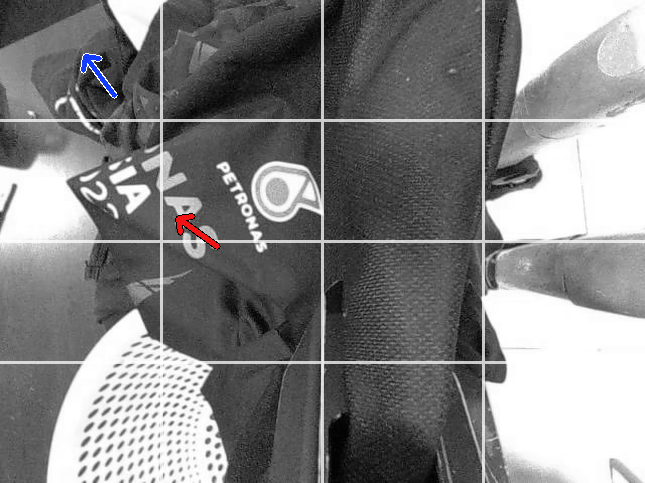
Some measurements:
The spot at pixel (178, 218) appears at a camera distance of 0.19 m.
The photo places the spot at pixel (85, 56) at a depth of 0.33 m.
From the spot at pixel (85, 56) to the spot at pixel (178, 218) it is 0.24 m.
